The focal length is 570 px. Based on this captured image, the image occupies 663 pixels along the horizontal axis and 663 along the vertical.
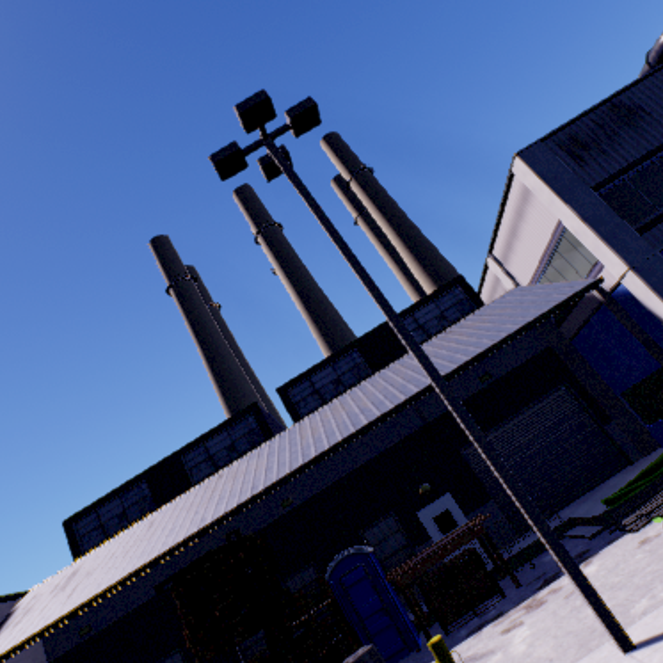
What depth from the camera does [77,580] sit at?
21.1 metres

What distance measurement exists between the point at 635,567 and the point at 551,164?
472 inches

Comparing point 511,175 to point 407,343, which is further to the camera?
point 511,175

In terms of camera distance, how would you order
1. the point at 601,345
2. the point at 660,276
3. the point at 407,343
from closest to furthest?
1. the point at 407,343
2. the point at 660,276
3. the point at 601,345

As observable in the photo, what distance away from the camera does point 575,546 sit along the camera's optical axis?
1757cm

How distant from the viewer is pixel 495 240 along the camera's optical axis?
83.0 ft

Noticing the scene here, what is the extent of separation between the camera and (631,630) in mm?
8708

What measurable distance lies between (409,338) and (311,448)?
35.5ft

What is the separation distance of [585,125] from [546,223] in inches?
138

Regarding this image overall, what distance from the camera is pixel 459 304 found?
2882 cm

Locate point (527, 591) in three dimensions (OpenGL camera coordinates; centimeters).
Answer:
(478, -630, -1592)

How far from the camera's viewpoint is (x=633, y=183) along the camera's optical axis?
18.5 meters

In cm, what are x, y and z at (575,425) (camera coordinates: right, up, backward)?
(931, -340, -2387)

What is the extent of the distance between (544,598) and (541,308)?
8.83m

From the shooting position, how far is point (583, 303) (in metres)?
21.8

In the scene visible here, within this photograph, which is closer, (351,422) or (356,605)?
(356,605)

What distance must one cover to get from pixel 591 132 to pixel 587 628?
15017mm

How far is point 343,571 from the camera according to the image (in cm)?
1791

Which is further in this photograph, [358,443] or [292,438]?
[358,443]

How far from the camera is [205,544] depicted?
78.8 feet

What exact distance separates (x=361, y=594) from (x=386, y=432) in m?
7.64

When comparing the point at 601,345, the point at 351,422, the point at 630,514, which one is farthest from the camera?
the point at 601,345

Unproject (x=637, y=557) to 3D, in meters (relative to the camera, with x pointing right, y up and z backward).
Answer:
(5.95, -4.30, -12.65)
